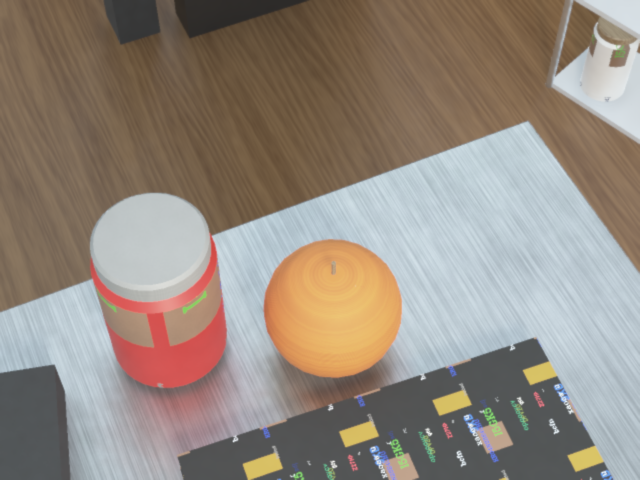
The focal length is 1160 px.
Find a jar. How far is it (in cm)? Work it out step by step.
Position in the image: (159, 289)
Edges: (98, 298), (220, 281)
Size in pixels = sqrt((220 - 98)**2 + (298 - 281)**2) = 123 px
Real size ~ 6.5 cm
Depth = focal length * real size / size in pixels = 1160 * 6.5 / 123 = 61.3 cm
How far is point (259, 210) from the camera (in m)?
1.86
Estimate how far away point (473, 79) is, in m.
2.02
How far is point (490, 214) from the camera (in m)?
0.75
